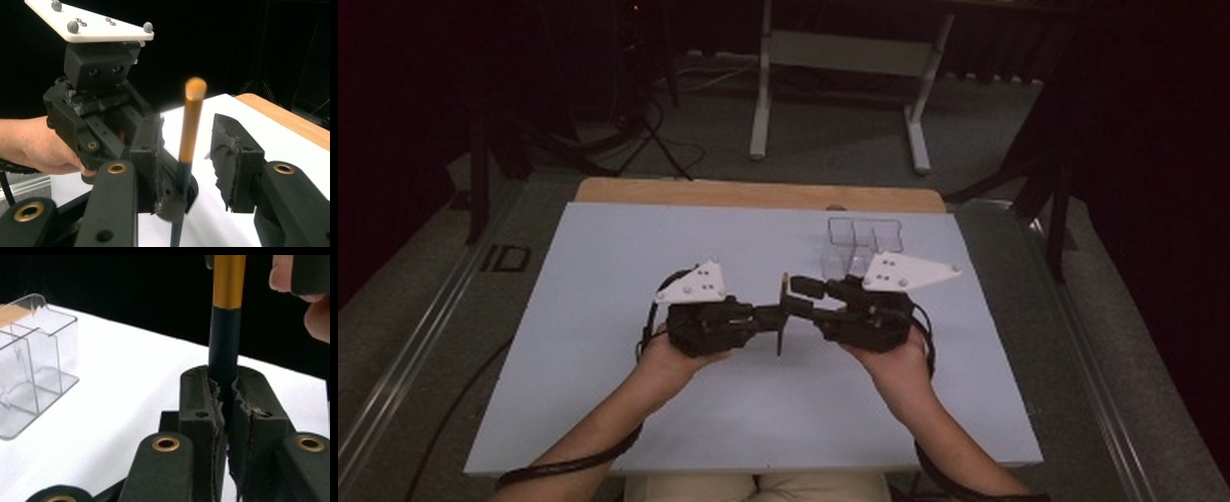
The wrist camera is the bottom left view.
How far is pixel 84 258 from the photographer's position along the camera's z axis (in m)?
1.25

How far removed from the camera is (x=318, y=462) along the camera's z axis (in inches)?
2.46

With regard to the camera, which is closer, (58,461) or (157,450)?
(157,450)

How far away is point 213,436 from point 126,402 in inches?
13.00

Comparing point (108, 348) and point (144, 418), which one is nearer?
point (144, 418)

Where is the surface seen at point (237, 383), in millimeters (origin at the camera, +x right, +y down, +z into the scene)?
(22, 1, 95)

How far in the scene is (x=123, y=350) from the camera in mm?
501

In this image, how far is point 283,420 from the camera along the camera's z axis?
7.4 centimetres

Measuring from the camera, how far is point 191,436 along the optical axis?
77mm

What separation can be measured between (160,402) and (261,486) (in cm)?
32.9

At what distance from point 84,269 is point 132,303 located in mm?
231

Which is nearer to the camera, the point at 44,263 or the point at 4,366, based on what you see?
the point at 4,366

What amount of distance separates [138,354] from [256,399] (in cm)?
42.1

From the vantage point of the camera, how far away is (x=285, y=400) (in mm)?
437

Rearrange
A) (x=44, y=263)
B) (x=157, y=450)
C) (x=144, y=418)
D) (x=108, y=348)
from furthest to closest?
1. (x=44, y=263)
2. (x=108, y=348)
3. (x=144, y=418)
4. (x=157, y=450)

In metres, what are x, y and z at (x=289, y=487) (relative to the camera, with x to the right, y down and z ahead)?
(0.028, 0.024, 0.069)

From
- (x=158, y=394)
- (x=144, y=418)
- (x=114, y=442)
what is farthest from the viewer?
(x=158, y=394)

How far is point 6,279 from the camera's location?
144.8cm

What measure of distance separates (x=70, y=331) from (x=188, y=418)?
322mm

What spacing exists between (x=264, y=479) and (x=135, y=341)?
0.46 meters

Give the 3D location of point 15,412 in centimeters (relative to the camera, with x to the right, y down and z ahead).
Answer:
(-14.9, 3.4, 33.3)

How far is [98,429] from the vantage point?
1.171 feet

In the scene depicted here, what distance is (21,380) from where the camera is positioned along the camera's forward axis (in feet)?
1.06
